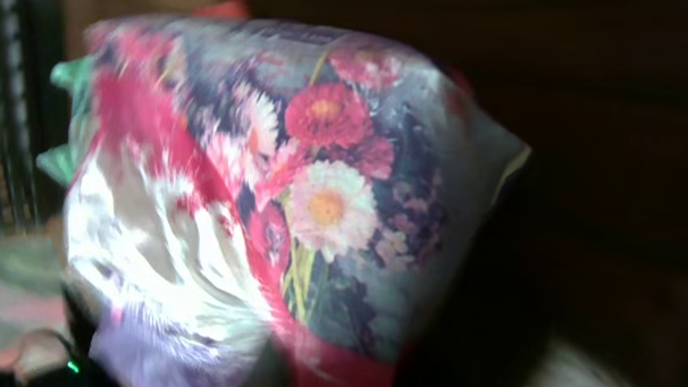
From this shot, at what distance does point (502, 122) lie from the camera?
88 mm

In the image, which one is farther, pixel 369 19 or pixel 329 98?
pixel 369 19

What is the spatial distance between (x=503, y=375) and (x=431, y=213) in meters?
0.06

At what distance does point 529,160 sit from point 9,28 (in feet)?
1.80

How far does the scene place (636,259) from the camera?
0.07m

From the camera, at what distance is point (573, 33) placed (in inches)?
2.99

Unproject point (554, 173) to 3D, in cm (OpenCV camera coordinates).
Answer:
(4.6, -0.4, 8.1)

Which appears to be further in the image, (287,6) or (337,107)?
(287,6)

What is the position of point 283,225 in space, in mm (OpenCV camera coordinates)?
(-14, 7, 84)

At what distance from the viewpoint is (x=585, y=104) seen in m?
0.08

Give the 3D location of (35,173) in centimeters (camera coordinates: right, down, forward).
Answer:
(-40.0, -2.7, 46.2)

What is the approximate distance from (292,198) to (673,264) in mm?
75

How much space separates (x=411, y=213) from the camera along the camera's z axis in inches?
2.76

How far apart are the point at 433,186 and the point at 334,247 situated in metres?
0.02

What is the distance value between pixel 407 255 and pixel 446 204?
1.2 cm

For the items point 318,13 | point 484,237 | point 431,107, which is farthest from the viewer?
point 318,13

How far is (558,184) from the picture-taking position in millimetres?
81

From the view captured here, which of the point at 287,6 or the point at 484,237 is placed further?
the point at 287,6

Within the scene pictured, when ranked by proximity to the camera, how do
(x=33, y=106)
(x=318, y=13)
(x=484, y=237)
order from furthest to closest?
1. (x=33, y=106)
2. (x=318, y=13)
3. (x=484, y=237)

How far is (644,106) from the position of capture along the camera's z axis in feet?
0.23

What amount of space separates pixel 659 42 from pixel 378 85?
5.1 centimetres

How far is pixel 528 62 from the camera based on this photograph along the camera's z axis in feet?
0.27

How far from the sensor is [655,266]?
2.80 inches
